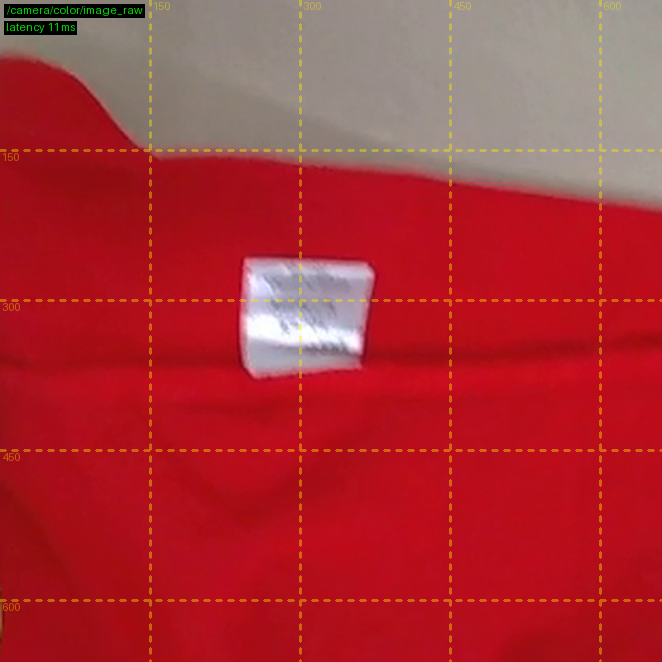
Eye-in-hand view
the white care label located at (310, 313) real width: 3.3 centimeters
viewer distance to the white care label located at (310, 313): 21.4 centimeters
